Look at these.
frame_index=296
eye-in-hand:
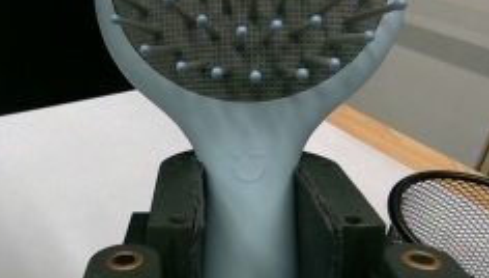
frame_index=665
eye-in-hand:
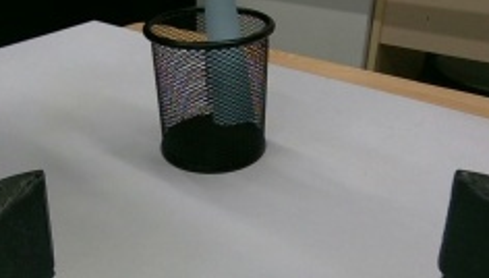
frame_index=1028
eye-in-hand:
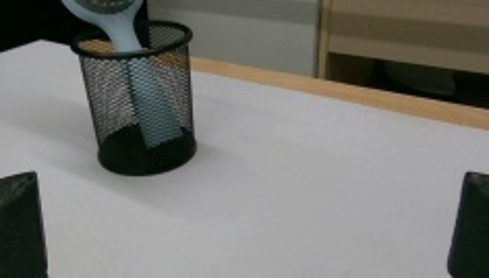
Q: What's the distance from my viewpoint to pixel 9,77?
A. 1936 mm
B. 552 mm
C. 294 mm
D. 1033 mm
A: B
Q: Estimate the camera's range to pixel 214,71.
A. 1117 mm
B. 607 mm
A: B
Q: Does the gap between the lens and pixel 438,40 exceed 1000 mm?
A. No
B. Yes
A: B
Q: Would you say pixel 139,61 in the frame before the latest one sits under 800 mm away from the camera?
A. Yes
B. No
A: A
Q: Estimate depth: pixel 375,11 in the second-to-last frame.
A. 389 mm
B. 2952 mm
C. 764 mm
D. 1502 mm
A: D
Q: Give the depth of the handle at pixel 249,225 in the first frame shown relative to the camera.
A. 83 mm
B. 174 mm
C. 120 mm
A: A
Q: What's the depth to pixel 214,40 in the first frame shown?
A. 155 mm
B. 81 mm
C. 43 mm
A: B
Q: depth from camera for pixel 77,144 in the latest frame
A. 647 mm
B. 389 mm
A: B
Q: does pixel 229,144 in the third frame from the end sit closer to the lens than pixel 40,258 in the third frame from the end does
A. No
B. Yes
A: B
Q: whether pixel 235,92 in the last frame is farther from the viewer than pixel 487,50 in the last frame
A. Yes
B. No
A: B
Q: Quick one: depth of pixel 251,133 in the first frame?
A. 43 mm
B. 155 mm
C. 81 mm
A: C
